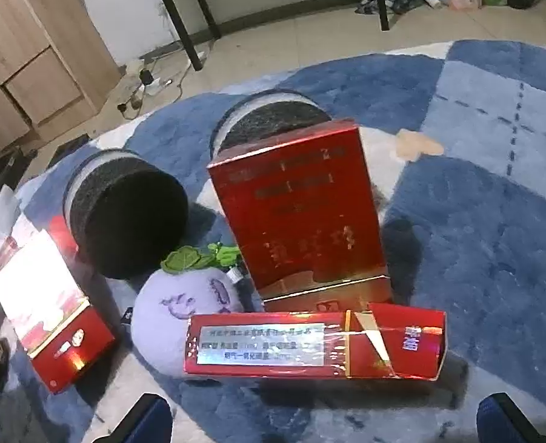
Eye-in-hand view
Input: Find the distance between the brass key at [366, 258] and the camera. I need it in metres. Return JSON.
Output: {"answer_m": null}
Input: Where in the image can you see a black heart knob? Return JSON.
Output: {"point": null}
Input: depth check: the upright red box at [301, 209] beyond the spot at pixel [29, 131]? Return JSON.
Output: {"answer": false}
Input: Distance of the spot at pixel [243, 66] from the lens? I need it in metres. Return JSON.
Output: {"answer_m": 1.467}
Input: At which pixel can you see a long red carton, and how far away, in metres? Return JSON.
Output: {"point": [316, 351], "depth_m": 0.113}
